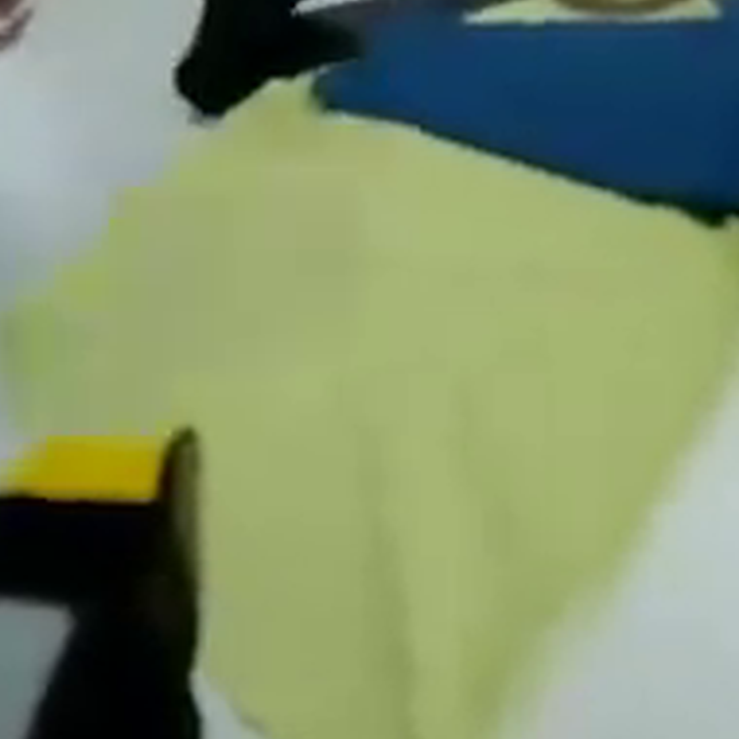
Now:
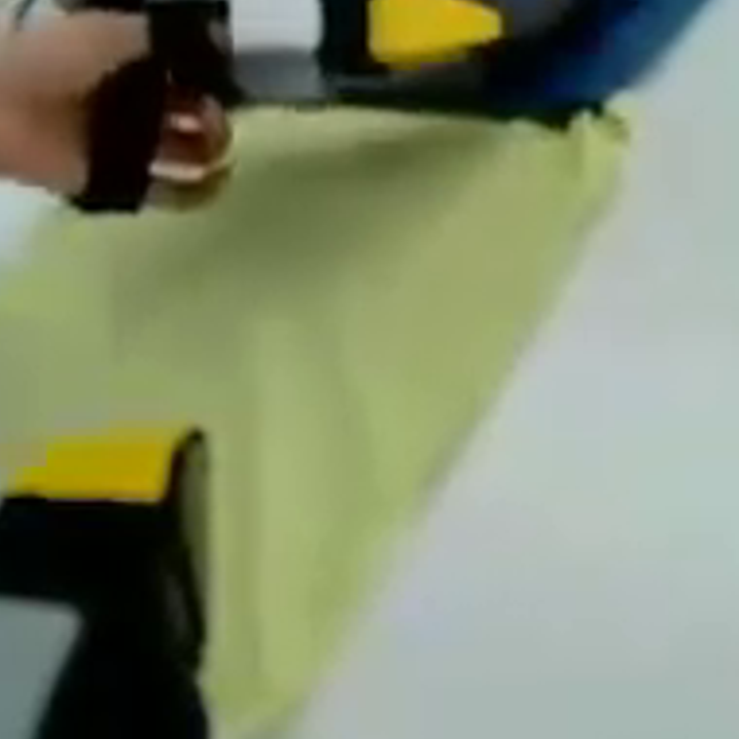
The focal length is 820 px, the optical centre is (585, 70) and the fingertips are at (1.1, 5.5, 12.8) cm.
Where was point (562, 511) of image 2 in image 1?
[736, 622]
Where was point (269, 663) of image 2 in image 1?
out of view
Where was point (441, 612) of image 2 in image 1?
[601, 716]
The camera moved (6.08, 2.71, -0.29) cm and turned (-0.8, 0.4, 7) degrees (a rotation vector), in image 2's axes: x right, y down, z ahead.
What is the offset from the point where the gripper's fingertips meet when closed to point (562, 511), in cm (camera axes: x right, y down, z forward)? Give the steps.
Same point in image 1: (736, 622)
Lens distortion: too large to triangulate
Depth ~ 18.0 cm
Right of the camera ~ -0.6 cm
Down from the camera ~ 10.8 cm
From the fingertips = (right, down, depth) - fingertips = (-0.6, 10.8, 18.0) - (1.1, 5.5, 12.8) = (-1.7, 5.3, 5.2) cm
Between the fingers? no
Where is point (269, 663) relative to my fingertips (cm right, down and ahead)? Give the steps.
Same point in image 1: out of view, so can't triangulate
Depth ~ 16.1 cm
Right of the camera ~ -8.3 cm
Down from the camera ~ 15.5 cm
From the fingertips = (right, down, depth) - fingertips = (-8.3, 15.5, 16.1) - (1.1, 5.5, 12.8) = (-9.4, 10.0, 3.3) cm
Between the fingers? no
